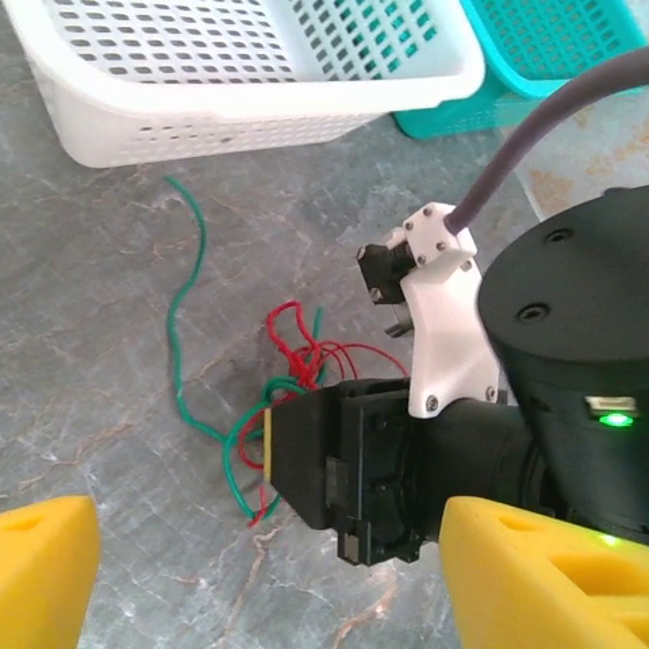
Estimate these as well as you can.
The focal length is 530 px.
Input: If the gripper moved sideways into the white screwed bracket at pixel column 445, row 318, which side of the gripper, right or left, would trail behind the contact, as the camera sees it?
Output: left
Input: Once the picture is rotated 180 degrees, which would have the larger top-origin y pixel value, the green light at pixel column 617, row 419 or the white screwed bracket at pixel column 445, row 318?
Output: the white screwed bracket
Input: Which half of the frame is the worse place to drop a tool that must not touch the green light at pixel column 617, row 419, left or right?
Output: right
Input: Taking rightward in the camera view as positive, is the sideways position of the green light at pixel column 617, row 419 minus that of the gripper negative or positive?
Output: positive
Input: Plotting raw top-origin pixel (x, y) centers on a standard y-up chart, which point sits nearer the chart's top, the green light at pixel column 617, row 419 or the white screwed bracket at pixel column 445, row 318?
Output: the green light
